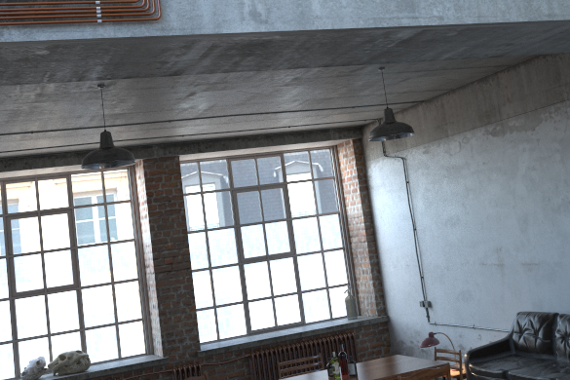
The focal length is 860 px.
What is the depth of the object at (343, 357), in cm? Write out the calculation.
Endpoints: (342, 342), (345, 375)
Actual size: about 32.2 cm
Size in pixels = sqrt((345 - 342)^2 + (375 - 342)^2) = 33 px
Distance from the camera = focal length * actual size / size in pixels = 860 * 32.2 / 33 = 839.2 cm
